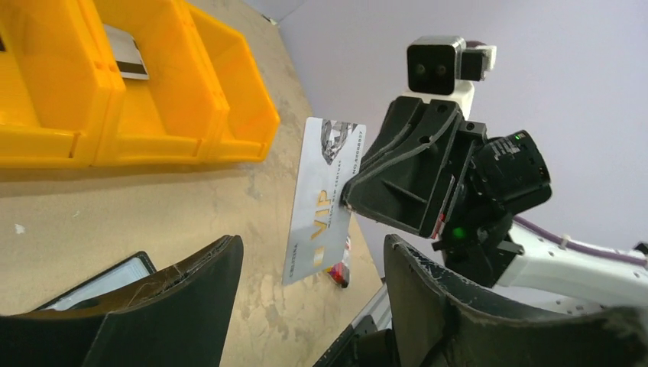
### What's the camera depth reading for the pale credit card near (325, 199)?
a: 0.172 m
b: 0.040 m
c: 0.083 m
a: 0.172 m

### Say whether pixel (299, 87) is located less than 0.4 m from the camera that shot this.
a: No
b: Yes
a: No

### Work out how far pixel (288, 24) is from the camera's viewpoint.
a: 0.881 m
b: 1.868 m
a: 0.881 m

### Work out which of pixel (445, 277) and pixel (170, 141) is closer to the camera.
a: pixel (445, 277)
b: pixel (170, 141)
a: pixel (445, 277)

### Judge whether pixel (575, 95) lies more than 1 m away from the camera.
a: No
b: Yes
a: No

